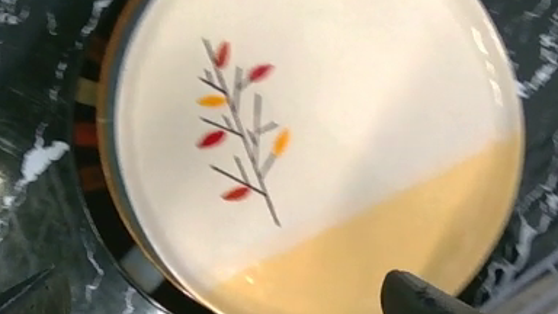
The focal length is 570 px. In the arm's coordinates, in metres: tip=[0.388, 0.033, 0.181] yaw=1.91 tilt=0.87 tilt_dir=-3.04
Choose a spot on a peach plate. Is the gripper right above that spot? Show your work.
Peach plate: pixel (316, 118)
Where the gripper would land: (164, 243)
Gap right in the image: about 0.072 m
Gap up in the image: about 0.060 m
Image right, in the arm's axes = (cos(yaw), sin(yaw)) = (cos(1.91), sin(1.91)) = (-0.333, 0.943)
Image up, in the arm's axes = (-sin(yaw), cos(yaw)) = (-0.943, -0.333)
Move = gap right * image right + gap up * image up = 0.072 * (-0.333, 0.943) + 0.060 * (-0.943, -0.333) = (-0.081, 0.048) m
New position = tip + move = (0.388, 0.033) + (-0.081, 0.048) = (0.307, 0.081) m
Distance to move = sqrt((-0.081)^2 + 0.048^2) = 0.094 m
Lined up (within 0.02 m)? 0.094 >= 0.02, so no
